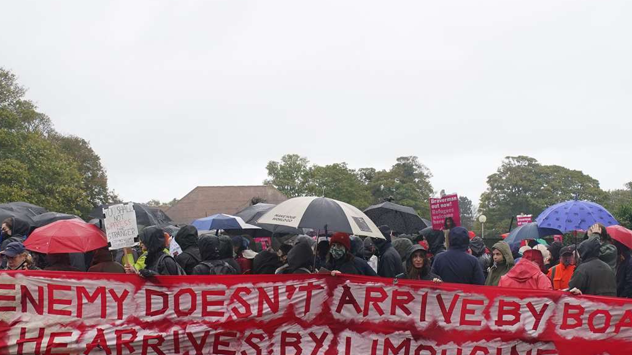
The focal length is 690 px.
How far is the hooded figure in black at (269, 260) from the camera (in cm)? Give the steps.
Edges: (251, 262), (283, 262)
True size: about 36.3 cm
Apparent size = 283 - 251 = 32 px
Distance from the camera = focal length * true size / apparent size = 690 * 36.3 / 32 = 782.7 cm
